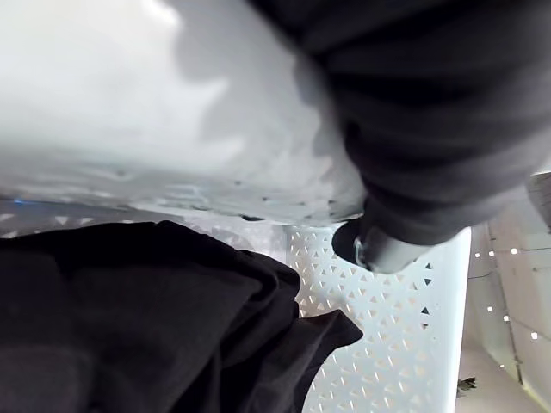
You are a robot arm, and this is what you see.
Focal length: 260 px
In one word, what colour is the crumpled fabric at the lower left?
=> Black
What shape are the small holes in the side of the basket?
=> The small holes in the basket's side are triangular.
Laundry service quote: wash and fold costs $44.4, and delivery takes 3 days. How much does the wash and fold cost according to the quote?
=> The wash and fold costs $44.4.
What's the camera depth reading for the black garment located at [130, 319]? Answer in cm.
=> 7.0 cm
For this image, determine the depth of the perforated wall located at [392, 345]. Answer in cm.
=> 16.9 cm
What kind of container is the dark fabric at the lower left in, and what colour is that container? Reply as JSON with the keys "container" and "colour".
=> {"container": "basket", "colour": "white"}
